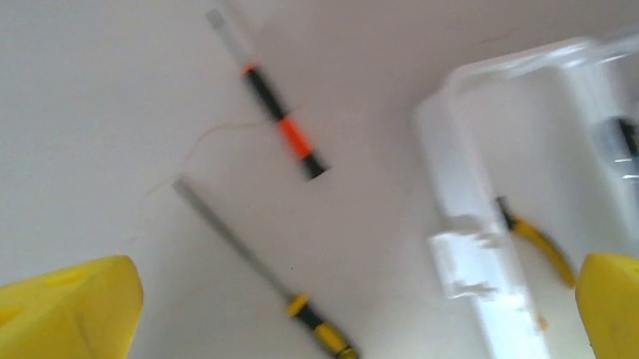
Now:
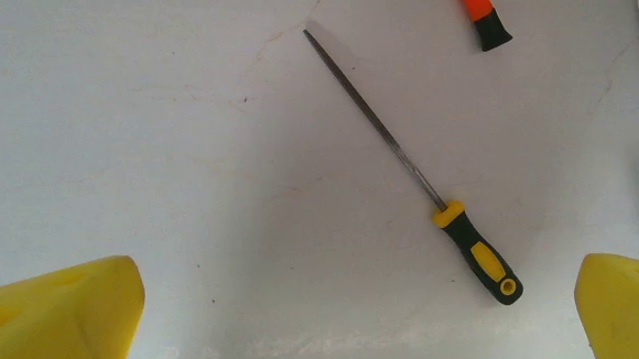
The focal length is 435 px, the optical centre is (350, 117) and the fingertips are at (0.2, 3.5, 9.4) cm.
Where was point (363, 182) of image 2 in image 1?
[228, 289]
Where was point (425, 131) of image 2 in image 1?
[274, 243]
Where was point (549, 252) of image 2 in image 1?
[380, 321]
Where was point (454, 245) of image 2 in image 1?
[306, 327]
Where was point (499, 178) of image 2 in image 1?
[335, 270]
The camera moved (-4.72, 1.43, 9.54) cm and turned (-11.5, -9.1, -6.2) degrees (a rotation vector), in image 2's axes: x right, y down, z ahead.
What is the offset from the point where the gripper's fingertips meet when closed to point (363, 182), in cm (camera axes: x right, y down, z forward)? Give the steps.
In image 1: (228, 289)
Lens distortion: small
Without the rotation = (228, 289) rotated by (11.5, 9.1, 6.2) degrees = (293, 181)
Shift in x = 293 - 363 = -70 px
Pixels from centre = 293 - 350 = -57 px
Depth = (focal length × move right - pixels from centre × move ahead) / shift = (435 × (-4.72) - (-57) × 9.54) / (-70) = (-2053.2 - (-543.78)) / (-70) = -1509.42 / (-70) = 21.6 cm
Right of the camera = (x - centre x) × depth / focal length = (363 - 350) × 21.6 / 435 = 0.6 cm
Down from the camera = (y - centre y) × depth / focal length = (182 - 117) × 21.6 / 435 = 3.2 cm
Offset = (right, down, depth) - fingertips = (0.6, 3.2, 21.6) - (0.2, 3.5, 9.4) = (0.4, -0.3, 12.2) cm
If I closed now, would that point be between the fingertips? no
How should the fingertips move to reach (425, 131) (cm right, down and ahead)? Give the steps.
In image 1: (274, 243)
Lens distortion: small
Without the rotation = (274, 243) rotated by (11.5, 9.1, 6.2) degrees = (337, 146)
Shift in x = 337 - 425 = -88 px
Pixels from centre = 337 - 350 = -13 px
Depth = (focal length × move right - pixels from centre × move ahead) / shift = (435 × (-4.72) - (-13) × 9.54) / (-88) = (-2053.2 - (-124.02)) / (-88) = -1929.18 / (-88) = 21.9 cm
Right of the camera = (x - centre x) × depth / focal length = (425 - 350) × 21.9 / 435 = 3.8 cm
Down from the camera = (y - centre y) × depth / focal length = (131 - 117) × 21.9 / 435 = 0.7 cm
Offset = (right, down, depth) - fingertips = (3.8, 0.7, 21.9) - (0.2, 3.5, 9.4) = (3.6, -2.8, 12.5) cm
If I closed now, would that point be between the fingertips? no
